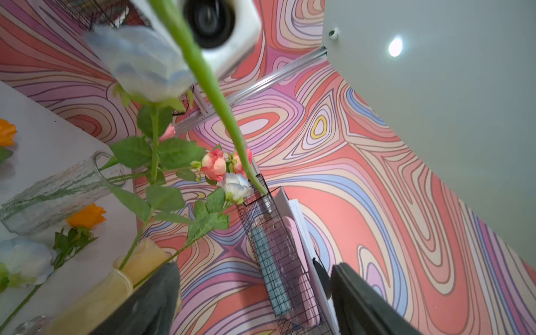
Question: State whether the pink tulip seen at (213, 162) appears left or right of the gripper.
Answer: left

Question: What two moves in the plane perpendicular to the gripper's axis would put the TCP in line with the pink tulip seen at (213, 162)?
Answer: 102 millimetres left, 85 millimetres down

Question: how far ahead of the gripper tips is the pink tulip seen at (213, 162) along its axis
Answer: 304 millimetres

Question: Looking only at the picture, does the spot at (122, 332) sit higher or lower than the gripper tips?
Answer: lower

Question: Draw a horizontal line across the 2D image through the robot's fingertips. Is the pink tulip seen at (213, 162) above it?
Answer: yes

